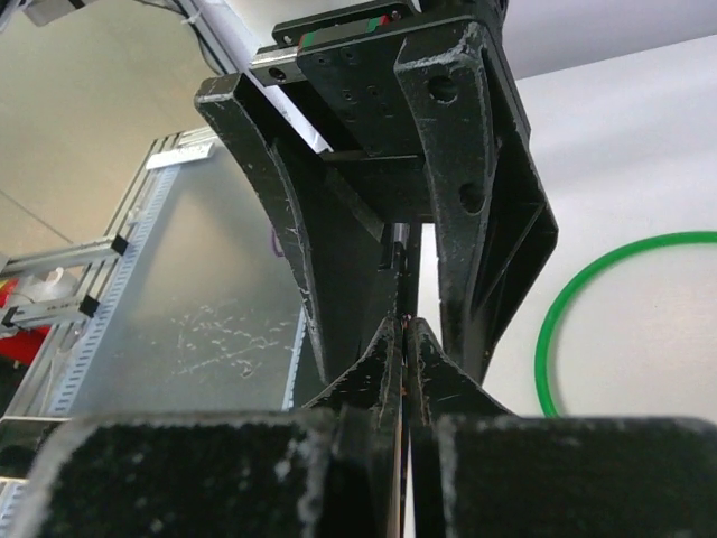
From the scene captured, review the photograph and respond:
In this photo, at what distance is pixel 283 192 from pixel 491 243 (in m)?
0.075

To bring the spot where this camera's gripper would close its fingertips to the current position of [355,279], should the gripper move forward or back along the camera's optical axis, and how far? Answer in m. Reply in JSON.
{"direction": "forward", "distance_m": 0.057}

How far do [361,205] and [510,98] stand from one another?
0.301 ft

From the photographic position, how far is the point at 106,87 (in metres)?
1.785

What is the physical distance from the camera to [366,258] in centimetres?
21.2

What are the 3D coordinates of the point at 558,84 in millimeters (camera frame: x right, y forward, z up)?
(302, 697, 278)

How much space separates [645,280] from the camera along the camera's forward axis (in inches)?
18.58

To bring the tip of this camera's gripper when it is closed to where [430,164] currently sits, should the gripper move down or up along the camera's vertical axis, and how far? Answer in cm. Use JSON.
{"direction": "up", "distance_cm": 4.8}

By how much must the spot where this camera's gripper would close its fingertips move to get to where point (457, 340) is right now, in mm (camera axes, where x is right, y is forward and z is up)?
(18, 5, -5)

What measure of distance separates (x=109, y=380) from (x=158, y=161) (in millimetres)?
482

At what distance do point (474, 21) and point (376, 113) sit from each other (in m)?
0.051

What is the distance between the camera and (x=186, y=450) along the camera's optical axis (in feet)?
0.113

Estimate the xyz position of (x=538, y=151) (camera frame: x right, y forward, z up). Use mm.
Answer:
(246, 636, 160)

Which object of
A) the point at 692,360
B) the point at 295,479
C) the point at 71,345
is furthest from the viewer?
the point at 71,345

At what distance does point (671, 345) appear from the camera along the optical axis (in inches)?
16.77

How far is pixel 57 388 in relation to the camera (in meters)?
0.730

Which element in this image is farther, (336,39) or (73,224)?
(73,224)

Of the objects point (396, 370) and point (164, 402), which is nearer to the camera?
point (396, 370)

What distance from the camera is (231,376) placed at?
2.015 feet

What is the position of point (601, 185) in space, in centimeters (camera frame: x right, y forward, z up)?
(29.7, 56.2, 10.2)

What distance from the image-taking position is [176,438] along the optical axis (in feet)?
0.116

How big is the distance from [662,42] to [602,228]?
0.422 m

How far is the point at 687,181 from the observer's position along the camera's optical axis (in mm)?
517

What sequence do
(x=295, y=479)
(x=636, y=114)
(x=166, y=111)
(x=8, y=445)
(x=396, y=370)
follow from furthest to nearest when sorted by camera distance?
(x=166, y=111), (x=8, y=445), (x=636, y=114), (x=396, y=370), (x=295, y=479)

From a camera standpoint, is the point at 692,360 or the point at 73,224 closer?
the point at 692,360

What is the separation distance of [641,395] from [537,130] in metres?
0.396

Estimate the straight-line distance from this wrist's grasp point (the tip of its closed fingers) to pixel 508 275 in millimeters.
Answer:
55
